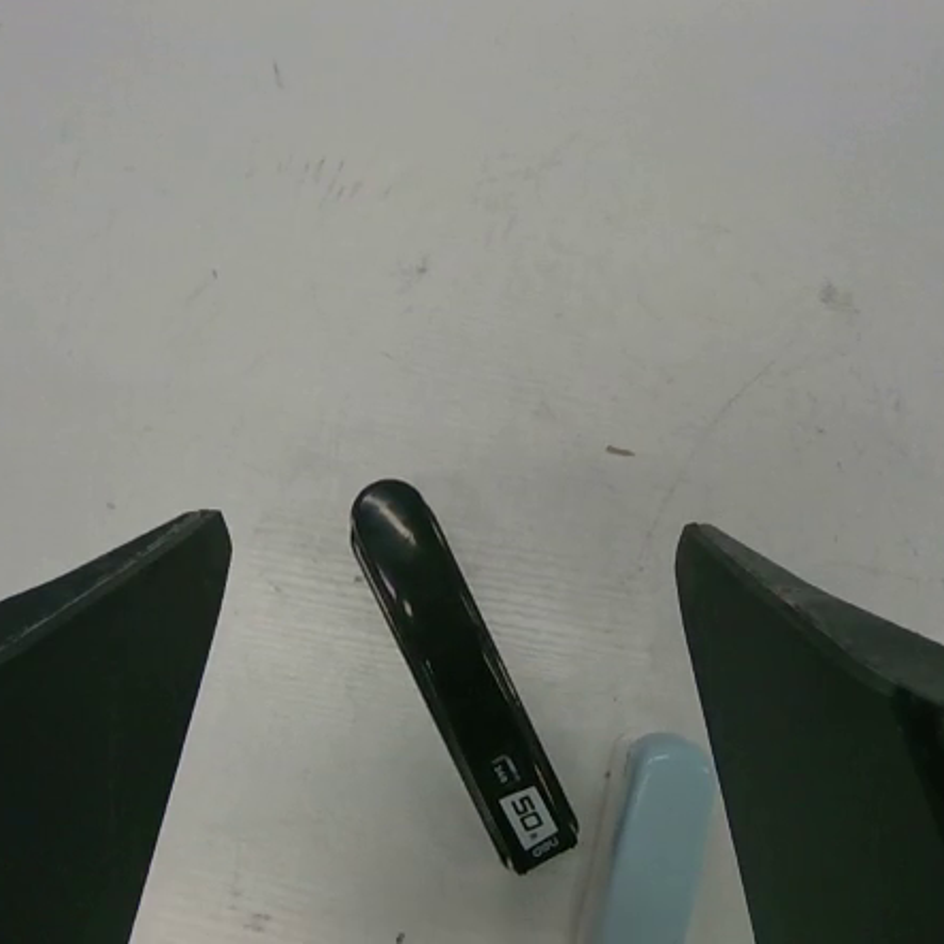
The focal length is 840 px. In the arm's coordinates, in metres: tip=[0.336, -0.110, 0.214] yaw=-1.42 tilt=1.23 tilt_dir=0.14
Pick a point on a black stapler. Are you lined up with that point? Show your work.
Black stapler: at (450, 670)
Where the gripper would land, going straight down: (448, 638)
Gap right in the image ≈ 0.001 m
Gap up in the image ≈ -0.010 m
Image right, in the arm's axes = (cos(yaw), sin(yaw)) = (cos(-1.42), sin(-1.42)) = (0.150, -0.989)
Image up, in the arm's axes = (-sin(yaw), cos(yaw)) = (0.989, 0.150)
Move = gap right × image right + gap up × image up = 0.001 × (0.150, -0.989) + (-0.010) × (0.989, 0.150) = (-0.010, -0.002) m
New position = tip + move = (0.336, -0.110) + (-0.010, -0.002) = (0.326, -0.112) m
Length of the move = √((-0.010)² + (-0.002)²) = 0.010 m
Lined up (within 0.02 m)? 0.010 < 0.02, so yes
